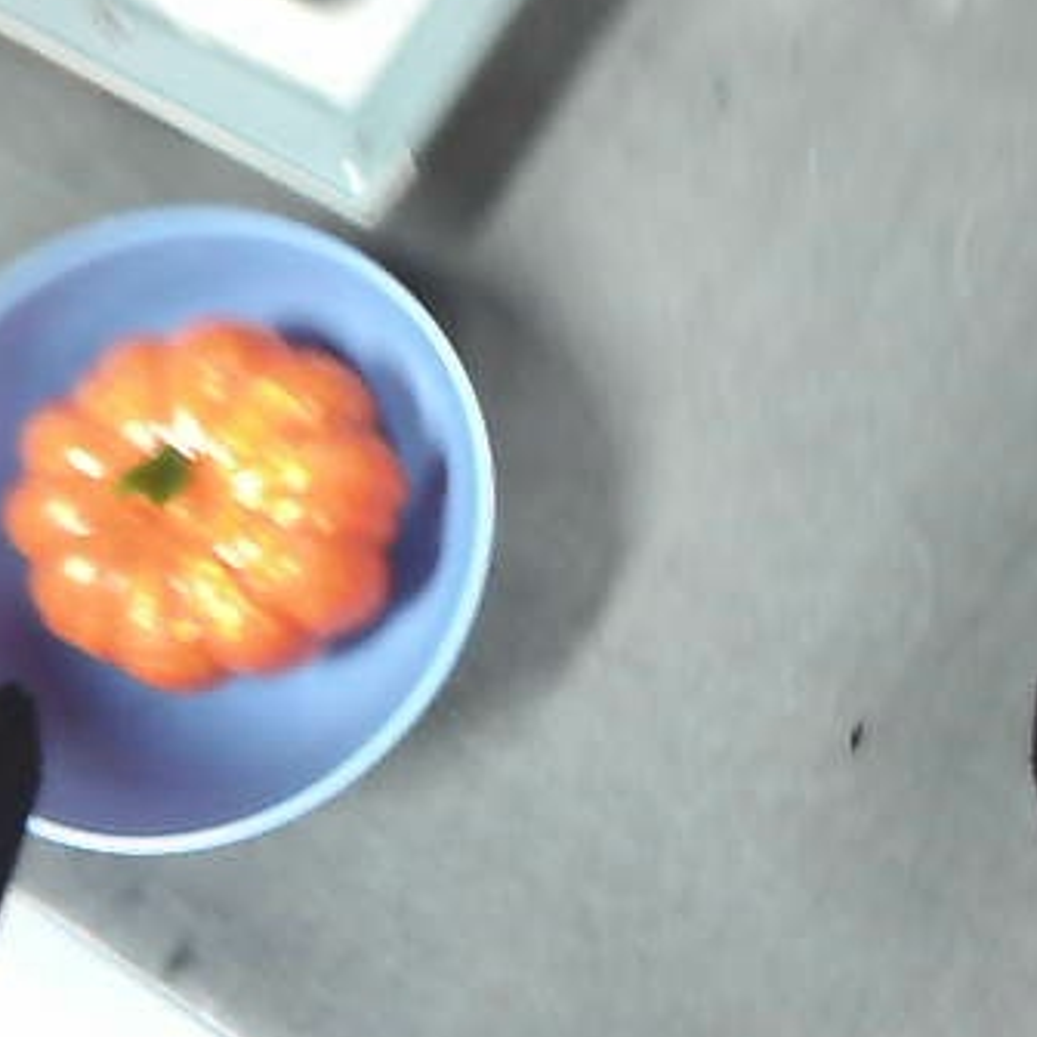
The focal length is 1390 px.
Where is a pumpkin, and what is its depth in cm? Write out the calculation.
Location: (205, 504)
Edges: (27, 577), (380, 436)
Apparent size = sqrt((380 - 27)^2 + (577 - 436)^2) = 380 px
Real size: about 7.9 cm
Depth = focal length * real size / apparent size = 1390 * 7.9 / 380 = 28.9 cm
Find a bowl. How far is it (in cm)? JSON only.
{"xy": [149, 773], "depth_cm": 29.6}
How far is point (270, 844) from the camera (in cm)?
32.4
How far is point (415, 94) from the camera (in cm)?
32.5
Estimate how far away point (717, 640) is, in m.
0.324
